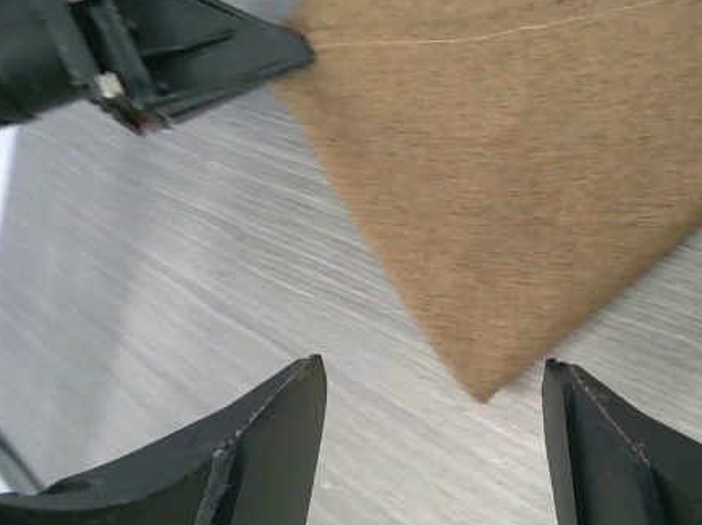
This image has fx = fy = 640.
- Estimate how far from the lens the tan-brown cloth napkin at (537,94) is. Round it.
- About 26 cm
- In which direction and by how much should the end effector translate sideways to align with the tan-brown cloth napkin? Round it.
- Right by 4 cm
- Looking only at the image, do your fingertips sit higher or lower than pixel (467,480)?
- Higher
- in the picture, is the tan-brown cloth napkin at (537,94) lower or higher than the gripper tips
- Higher
